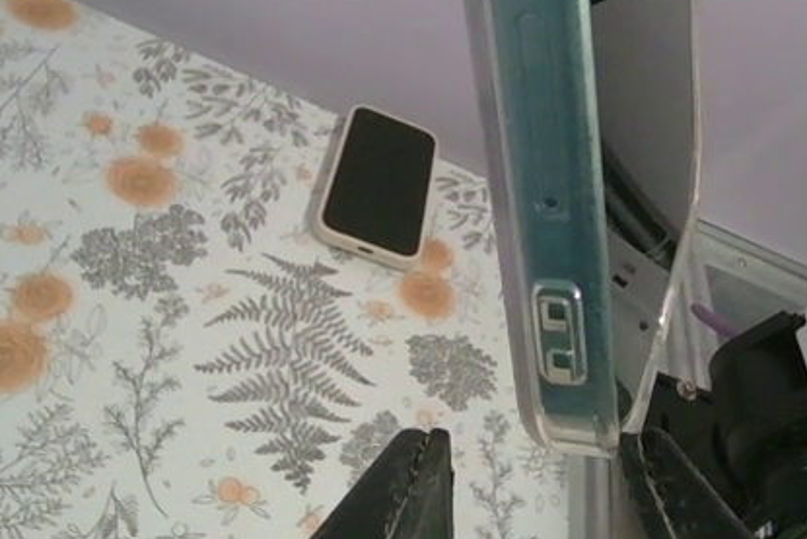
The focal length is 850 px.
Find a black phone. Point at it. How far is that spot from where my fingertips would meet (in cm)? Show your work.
Where the fingertips would meet: at (533, 475), depth ≈ 9.5 cm
Black phone: at (374, 183), depth ≈ 60.8 cm
Forward = object depth - fingertip depth = 60.8 - 9.5 = 51.3 cm
Right of the fingertips ≈ -10.5 cm
Down from the fingertips ≈ -2.5 cm
Total distance = √(forward² + right² + down²) = √(51.3² + (-10.5)² + (-2.5)²) = 52.4 cm
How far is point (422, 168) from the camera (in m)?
0.646
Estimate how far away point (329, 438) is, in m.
0.460
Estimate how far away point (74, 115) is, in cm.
53.9
